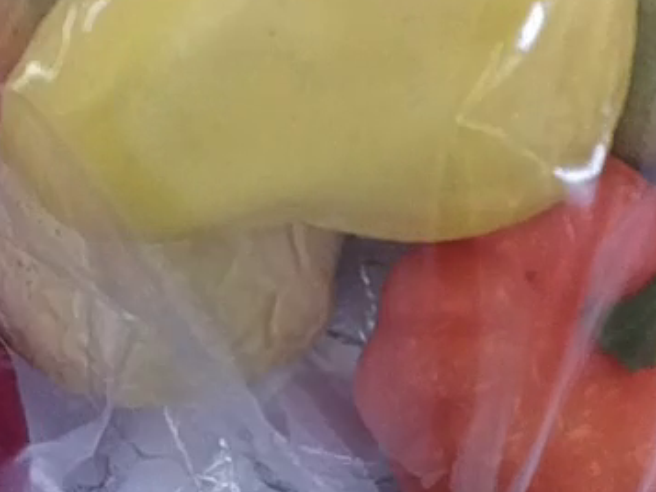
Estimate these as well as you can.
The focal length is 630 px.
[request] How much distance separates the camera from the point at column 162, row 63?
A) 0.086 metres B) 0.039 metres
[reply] A
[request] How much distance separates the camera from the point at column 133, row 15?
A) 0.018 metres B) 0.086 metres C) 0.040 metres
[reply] B
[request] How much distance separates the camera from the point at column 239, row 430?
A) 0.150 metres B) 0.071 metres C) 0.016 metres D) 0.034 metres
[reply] A
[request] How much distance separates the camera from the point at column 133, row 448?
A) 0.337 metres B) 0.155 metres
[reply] B
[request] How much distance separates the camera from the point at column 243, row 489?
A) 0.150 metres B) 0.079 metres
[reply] A
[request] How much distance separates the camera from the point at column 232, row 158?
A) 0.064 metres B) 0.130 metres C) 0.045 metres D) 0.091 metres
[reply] D
